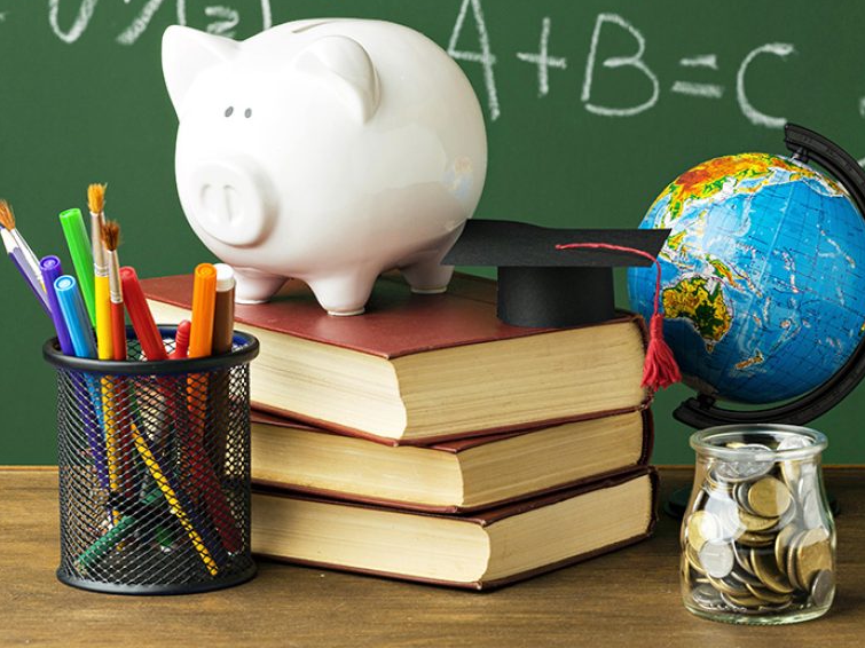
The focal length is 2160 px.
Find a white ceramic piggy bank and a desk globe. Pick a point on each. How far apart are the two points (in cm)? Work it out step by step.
White ceramic piggy bank: at (324, 155), depth ≈ 84.7 cm
Desk globe: at (771, 281), depth ≈ 91.7 cm
Offset in the image plane ≈ 19.2 cm
Depth offset = 91.7 - 84.7 = 7.0 cm
Straight-line distance = √(offset in the image plane² + depth offset²) = √(19.2² + 7.0²) = 20.4 cm
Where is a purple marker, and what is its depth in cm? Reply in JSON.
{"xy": [75, 380], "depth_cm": 82.9}
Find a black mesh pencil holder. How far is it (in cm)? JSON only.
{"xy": [154, 469], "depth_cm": 81.6}
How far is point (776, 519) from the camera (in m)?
0.79
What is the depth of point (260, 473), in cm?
86.8
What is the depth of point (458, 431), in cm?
82.5
